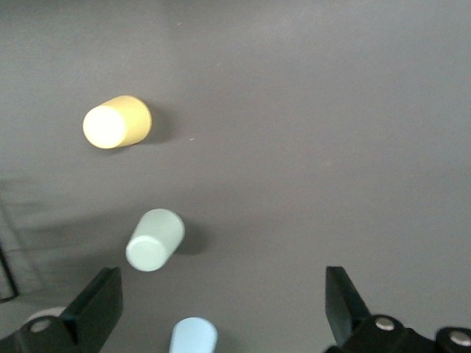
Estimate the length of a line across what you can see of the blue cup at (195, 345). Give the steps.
Real size ≈ 7.7 cm
Edge pixels: (170, 342), (215, 348)
Apparent size = √((215 - 170)² + (348 - 342)²) = 45 px
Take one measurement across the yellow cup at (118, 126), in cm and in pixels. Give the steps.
Real size ≈ 6.8 cm
Edge pixels: (109, 99), (124, 145)
Apparent size = √((124 - 109)² + (145 - 99)²) = 48 px
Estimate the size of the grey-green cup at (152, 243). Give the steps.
Real size ≈ 10.5 cm
Edge pixels: (137, 270), (172, 212)
Apparent size = √((172 - 137)² + (270 - 212)²) = 68 px
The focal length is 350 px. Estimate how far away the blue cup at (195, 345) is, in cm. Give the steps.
Distance from the camera = focal length × real size / apparent size = 350 × 7.7 / 45 = 59.9 cm
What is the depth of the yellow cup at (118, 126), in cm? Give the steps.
Distance from the camera = focal length × real size / apparent size = 350 × 6.8 / 48 = 49.6 cm
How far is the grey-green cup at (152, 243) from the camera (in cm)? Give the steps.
Distance from the camera = focal length × real size / apparent size = 350 × 10.5 / 68 = 54.0 cm
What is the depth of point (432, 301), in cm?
59.4
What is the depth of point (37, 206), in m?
0.57
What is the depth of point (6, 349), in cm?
10.3
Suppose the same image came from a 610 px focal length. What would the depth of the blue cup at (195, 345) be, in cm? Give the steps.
Distance from the camera = focal length × real size / apparent size = 610 × 7.7 / 45 = 104.4 cm
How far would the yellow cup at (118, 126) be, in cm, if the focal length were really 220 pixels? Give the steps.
Distance from the camera = focal length × real size / apparent size = 220 × 6.8 / 48 = 31.2 cm
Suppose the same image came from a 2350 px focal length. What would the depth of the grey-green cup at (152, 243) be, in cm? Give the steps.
Distance from the camera = focal length × real size / apparent size = 2350 × 10.5 / 68 = 362.9 cm
